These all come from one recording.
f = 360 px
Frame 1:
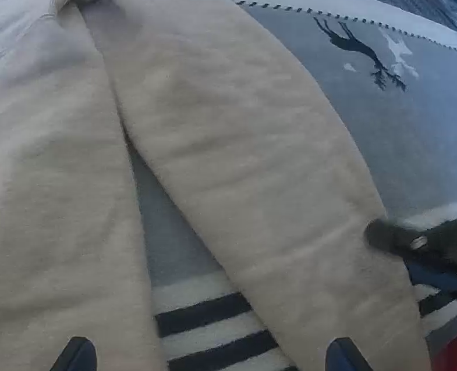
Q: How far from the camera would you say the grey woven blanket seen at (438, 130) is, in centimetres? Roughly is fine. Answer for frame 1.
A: About 26 centimeters.
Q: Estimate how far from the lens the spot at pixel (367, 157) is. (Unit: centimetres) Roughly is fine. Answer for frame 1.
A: About 22 centimeters.
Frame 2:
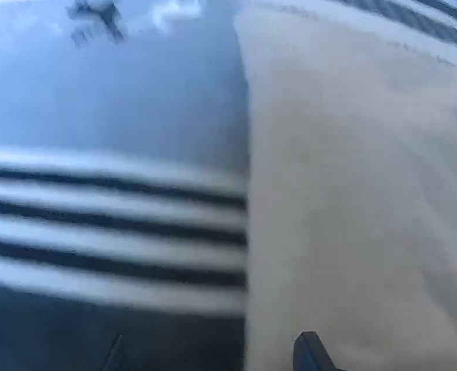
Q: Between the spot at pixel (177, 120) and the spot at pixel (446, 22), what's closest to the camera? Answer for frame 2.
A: The spot at pixel (177, 120).
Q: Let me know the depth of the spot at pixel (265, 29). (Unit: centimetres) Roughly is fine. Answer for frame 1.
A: About 22 centimeters.
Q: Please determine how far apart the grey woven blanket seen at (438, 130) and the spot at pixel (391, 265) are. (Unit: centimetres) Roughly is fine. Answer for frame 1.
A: About 16 centimeters.
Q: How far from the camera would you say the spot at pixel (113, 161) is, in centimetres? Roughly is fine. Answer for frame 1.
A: About 16 centimeters.
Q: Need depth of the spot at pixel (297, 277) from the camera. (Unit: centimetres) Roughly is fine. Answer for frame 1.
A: About 16 centimeters.
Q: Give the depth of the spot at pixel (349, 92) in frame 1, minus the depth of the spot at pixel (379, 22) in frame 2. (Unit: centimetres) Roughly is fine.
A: -18 centimeters.
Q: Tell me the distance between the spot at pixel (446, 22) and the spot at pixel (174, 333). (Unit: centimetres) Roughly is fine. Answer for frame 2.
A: About 66 centimeters.
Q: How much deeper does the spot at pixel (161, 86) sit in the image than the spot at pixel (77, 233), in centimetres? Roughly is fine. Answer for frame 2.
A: About 7 centimeters.
